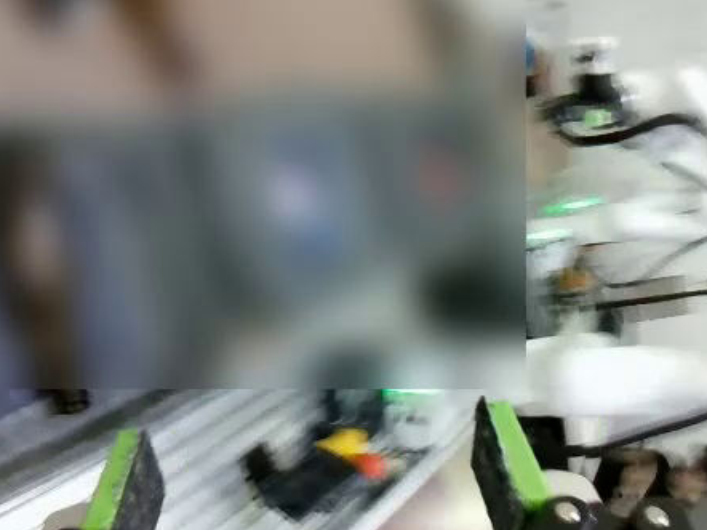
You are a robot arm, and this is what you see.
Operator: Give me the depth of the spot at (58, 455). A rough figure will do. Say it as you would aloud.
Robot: thirty-three centimetres
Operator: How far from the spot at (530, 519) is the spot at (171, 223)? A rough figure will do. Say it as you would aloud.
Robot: thirty-nine centimetres
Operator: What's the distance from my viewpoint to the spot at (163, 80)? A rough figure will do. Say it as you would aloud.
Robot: fifty-three centimetres
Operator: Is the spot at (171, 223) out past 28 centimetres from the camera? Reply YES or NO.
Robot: YES
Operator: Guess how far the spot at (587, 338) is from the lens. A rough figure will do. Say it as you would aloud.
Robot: ninety centimetres
